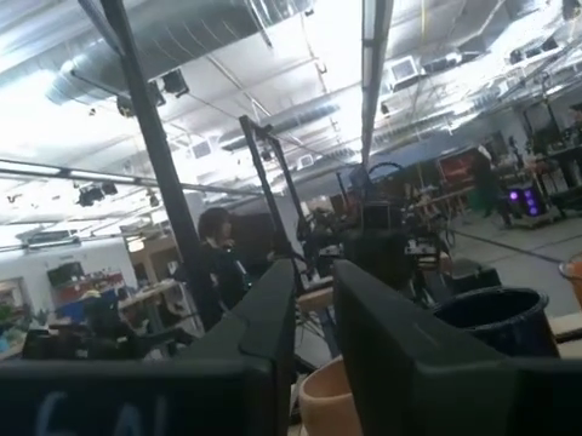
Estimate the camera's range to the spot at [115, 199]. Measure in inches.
205.6 inches
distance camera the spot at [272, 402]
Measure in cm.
5.6 centimetres
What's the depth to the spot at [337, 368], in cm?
39.6 centimetres
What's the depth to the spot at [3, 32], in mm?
2218 millimetres
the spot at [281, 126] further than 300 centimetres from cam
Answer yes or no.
yes
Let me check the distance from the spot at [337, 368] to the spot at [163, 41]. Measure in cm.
268.6 centimetres
